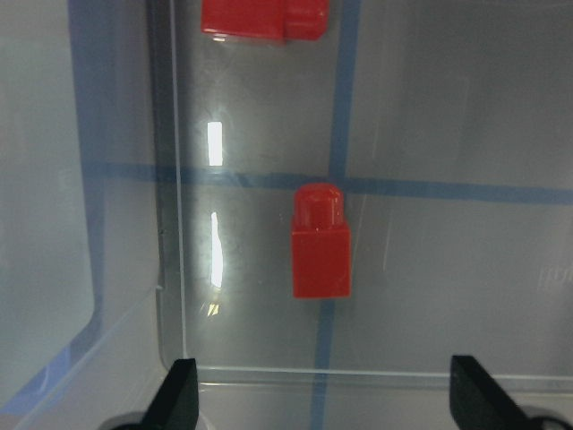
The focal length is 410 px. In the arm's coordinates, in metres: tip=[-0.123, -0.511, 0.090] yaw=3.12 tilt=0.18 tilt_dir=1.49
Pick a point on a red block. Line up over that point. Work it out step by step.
Red block: at (320, 242)
Going straight down, the gripper lands at: (312, 285)
Gap right in the picture ≈ 0.004 m
Gap up in the picture ≈ 0.025 m
Picture right, in the arm's axes = (cos(yaw), sin(yaw)) = (cos(3.12), sin(3.12)) = (-1.000, 0.022)
Picture up, in the arm's axes = (-sin(yaw), cos(yaw)) = (-0.022, -1.000)
Move = gap right × picture right + gap up × picture up = 0.004 × (-1.000, 0.022) + 0.025 × (-0.022, -1.000) = (-0.005, -0.025) m
New position = tip + move = (-0.123, -0.511) + (-0.005, -0.025) = (-0.128, -0.536) m
Distance to move = √((-0.005)² + (-0.025)²) = 0.025 m
Lined up before moving (within 0.02 m)? 0.025 ≥ 0.02, so no
